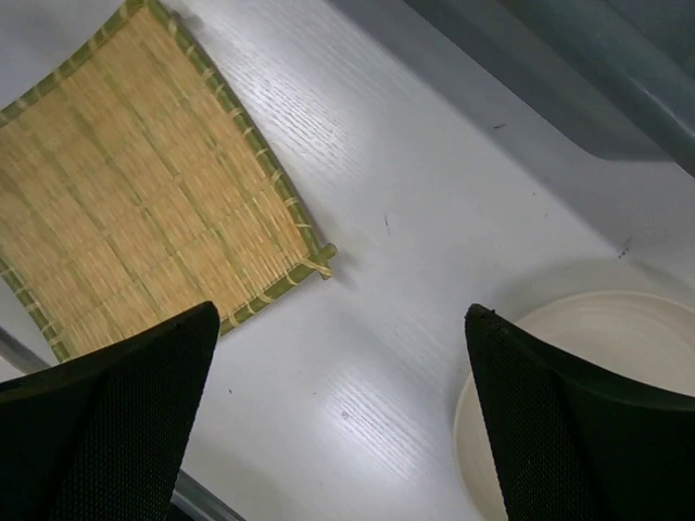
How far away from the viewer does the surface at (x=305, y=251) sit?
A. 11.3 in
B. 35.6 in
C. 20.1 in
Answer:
A
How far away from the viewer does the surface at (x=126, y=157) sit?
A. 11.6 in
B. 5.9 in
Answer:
A
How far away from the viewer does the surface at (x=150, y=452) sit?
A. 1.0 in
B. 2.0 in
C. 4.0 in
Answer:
C
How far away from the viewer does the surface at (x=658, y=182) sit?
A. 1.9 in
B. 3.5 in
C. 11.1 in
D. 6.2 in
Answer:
C
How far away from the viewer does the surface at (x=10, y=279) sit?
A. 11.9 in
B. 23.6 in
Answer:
A
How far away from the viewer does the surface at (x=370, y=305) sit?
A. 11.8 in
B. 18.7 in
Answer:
A
